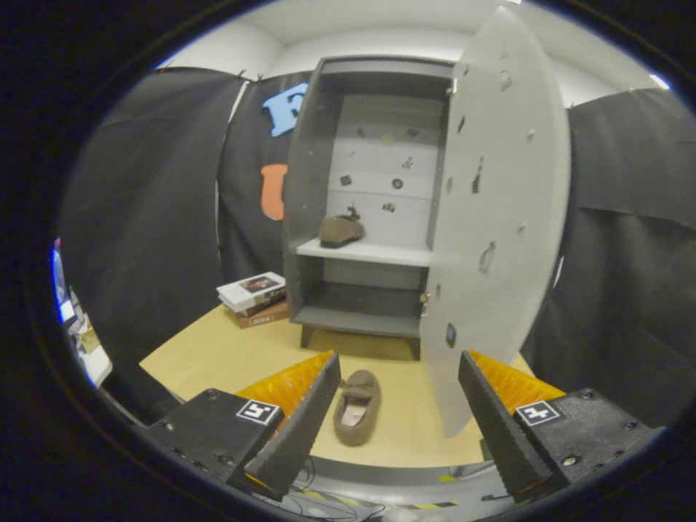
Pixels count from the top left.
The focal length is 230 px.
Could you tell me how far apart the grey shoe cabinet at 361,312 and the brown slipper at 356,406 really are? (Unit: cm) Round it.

31 centimetres

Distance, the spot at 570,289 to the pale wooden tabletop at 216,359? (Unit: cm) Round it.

143 centimetres

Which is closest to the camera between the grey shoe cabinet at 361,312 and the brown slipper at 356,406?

The brown slipper

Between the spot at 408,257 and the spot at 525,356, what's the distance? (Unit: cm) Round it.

108 centimetres

